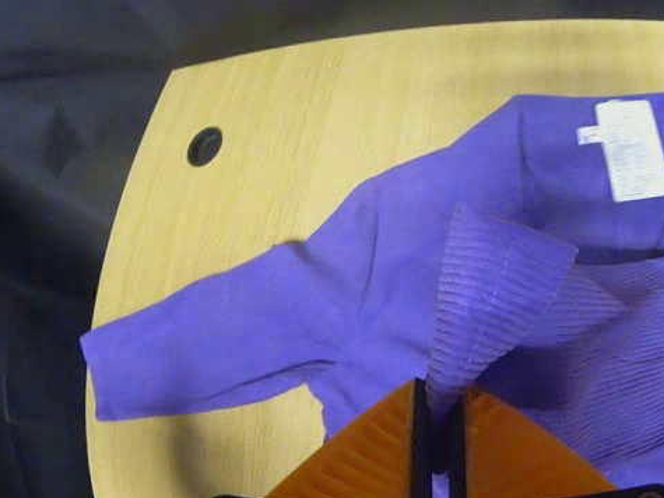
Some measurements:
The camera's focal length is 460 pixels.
<question>Does the wooden table at (311, 105) sit beyond the 30 centimetres mark from the camera? Return a boolean.</question>
<answer>true</answer>
<question>Tell me the distance from the camera to point (387, 151). (Unit: cm) Number only.</question>
<answer>39</answer>
<question>checking depth order, point (585, 400) or point (531, 188) nearer the camera?</question>
<answer>point (585, 400)</answer>
<question>What's the distance from my viewpoint to point (337, 234)? (Unit: cm) Number only.</question>
<answer>38</answer>
<question>What distance is point (660, 4) from the camera at? (Unit: cm) Number only.</question>
<answer>26</answer>
<question>Compute the depth of point (172, 266) in camera coordinates. (Unit: cm) Number only.</question>
<answer>47</answer>
